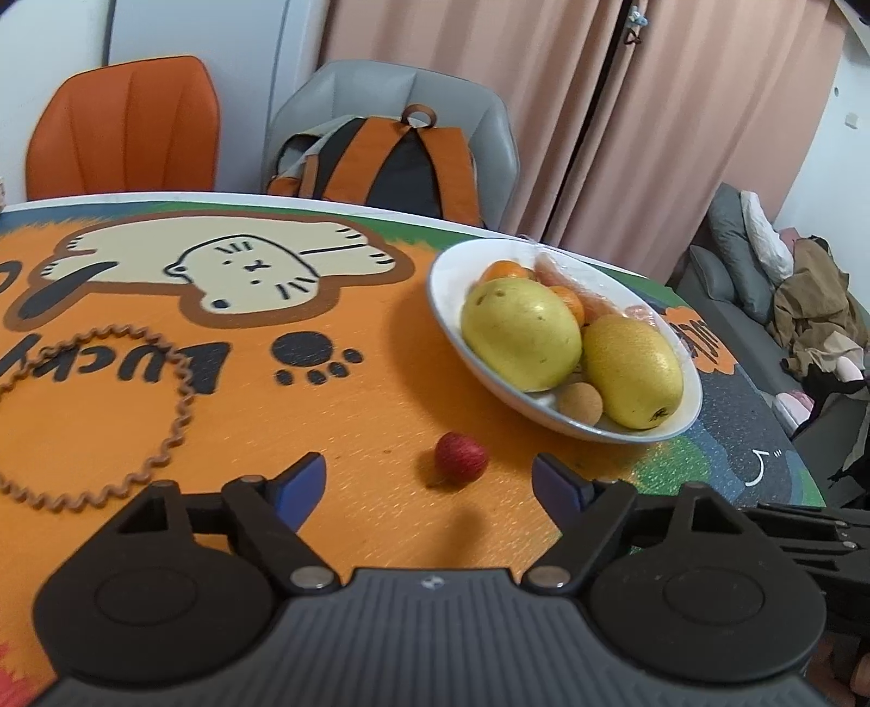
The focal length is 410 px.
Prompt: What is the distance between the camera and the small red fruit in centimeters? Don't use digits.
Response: eighteen centimetres

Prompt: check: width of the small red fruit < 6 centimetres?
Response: yes

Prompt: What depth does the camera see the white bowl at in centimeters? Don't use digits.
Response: twenty-eight centimetres

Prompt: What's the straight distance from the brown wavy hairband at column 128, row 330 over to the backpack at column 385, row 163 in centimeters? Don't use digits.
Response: fifty-two centimetres

